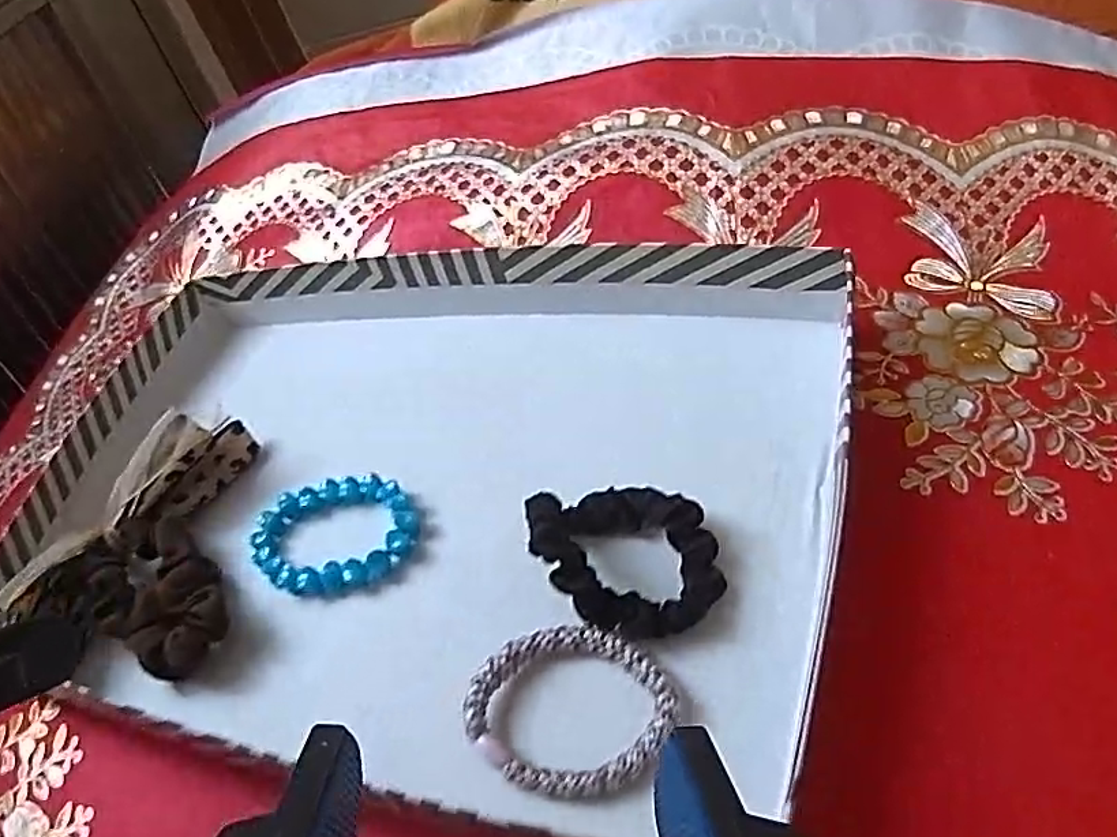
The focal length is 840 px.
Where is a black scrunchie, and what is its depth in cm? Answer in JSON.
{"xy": [619, 509], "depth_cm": 27.2}
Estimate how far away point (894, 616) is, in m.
0.234
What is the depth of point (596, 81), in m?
0.397
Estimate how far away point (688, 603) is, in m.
0.244
